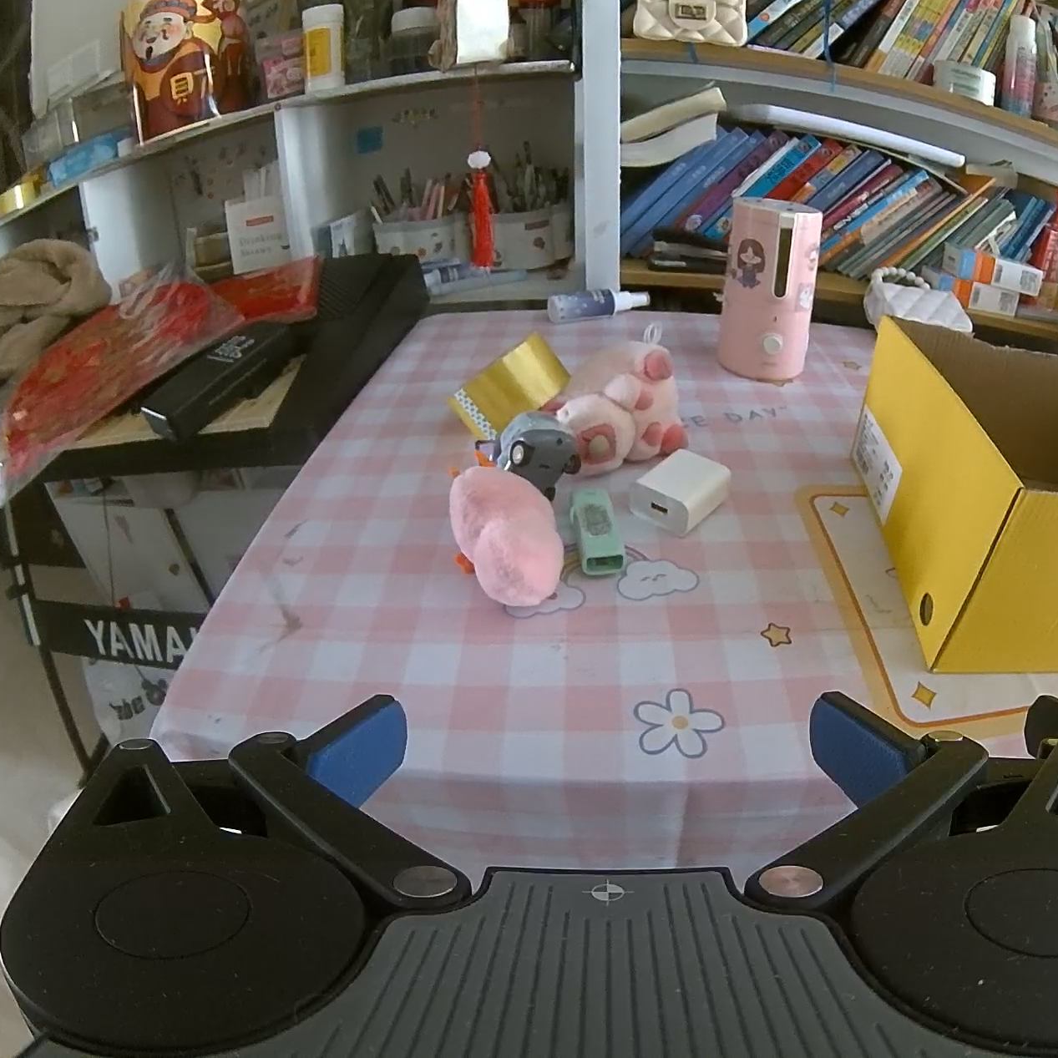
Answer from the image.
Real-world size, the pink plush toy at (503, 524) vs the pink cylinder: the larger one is the pink cylinder.
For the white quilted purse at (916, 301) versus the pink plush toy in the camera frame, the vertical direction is up.
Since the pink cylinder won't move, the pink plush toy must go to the right in the image to meet it.
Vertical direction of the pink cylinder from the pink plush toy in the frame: up
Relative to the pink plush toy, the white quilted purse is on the right in the image.
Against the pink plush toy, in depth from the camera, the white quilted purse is farther.
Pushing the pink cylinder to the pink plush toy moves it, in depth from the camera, closer
